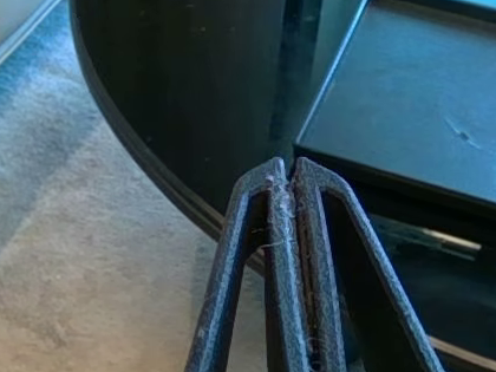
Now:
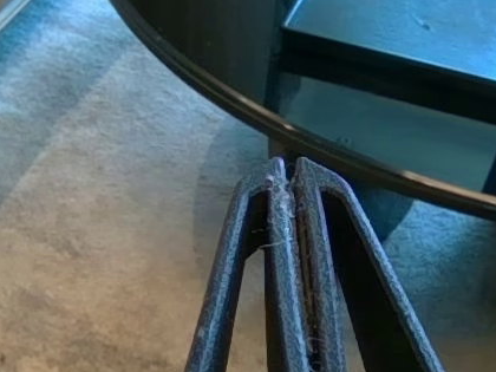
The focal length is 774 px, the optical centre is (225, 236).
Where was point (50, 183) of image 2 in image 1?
[34, 256]
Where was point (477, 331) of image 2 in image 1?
out of view
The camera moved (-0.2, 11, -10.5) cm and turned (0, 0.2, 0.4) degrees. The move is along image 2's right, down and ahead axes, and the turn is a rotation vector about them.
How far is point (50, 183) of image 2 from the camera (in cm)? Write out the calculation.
Match in image 1: (34, 256)
Lens distortion: small
Corrected for the turn = (34, 256) rotated by (0, -0.2, -0.4) degrees = (31, 257)
Shift in y = 257 − 183 = 74 px
Pixels from centre = 257 − 236 = 21 px
Depth = (focal length × move down − pixels from centre × move ahead) / shift = (774 × 11 − 21 × (-10.5)) / 74 = (8514 − (-220.5)) / 74 = 8734.5 / 74 = 118.0 cm
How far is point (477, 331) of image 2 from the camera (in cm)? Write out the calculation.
Match in image 1: out of view, so can't triangulate
Estimated depth ≈ 101.0 cm
